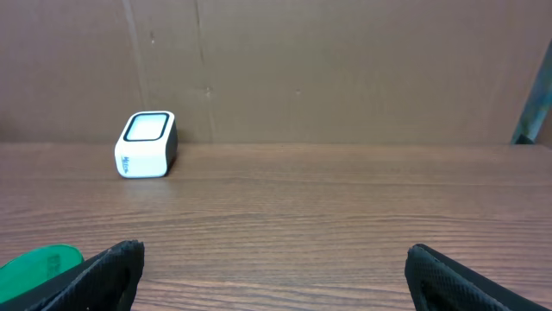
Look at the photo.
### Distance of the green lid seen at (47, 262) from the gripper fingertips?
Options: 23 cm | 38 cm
23 cm

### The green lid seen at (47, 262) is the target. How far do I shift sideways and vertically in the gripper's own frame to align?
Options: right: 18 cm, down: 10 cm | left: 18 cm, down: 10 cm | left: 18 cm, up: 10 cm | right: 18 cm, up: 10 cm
left: 18 cm, down: 10 cm

